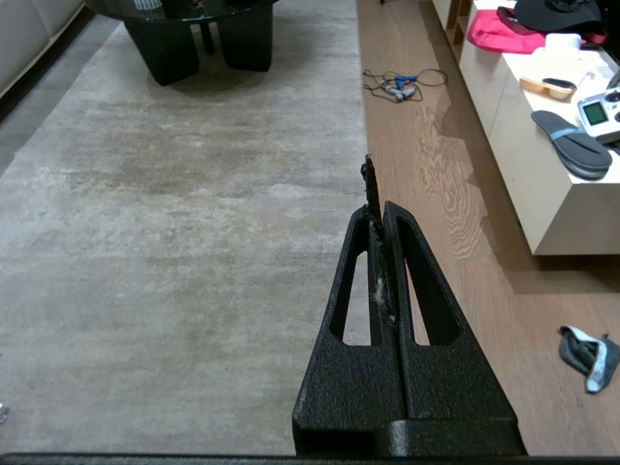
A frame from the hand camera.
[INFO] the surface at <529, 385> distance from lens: 3.5 feet
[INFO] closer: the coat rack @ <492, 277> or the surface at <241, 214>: not in the image
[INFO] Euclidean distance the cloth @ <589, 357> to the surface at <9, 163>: 7.0 feet
